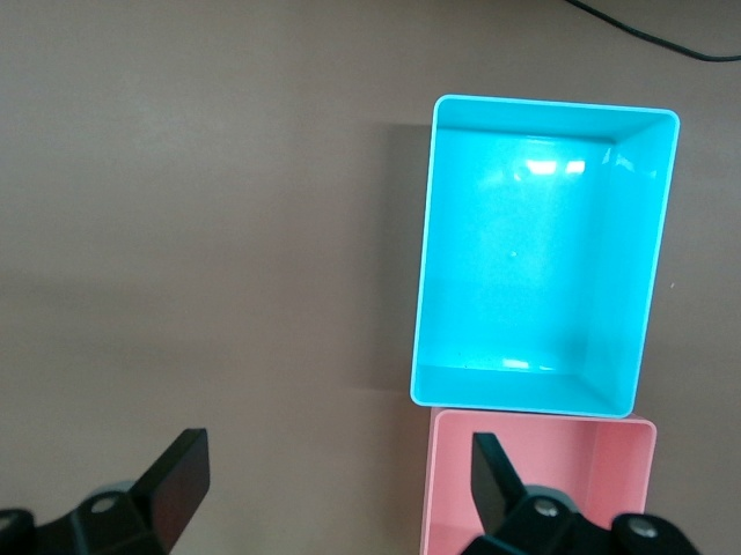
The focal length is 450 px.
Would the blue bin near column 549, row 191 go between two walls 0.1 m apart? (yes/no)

No.

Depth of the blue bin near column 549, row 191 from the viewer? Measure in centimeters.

54.7 cm.

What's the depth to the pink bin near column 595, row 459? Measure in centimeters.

58.8 cm.

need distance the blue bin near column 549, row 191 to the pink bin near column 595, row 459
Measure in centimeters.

35.8 cm.

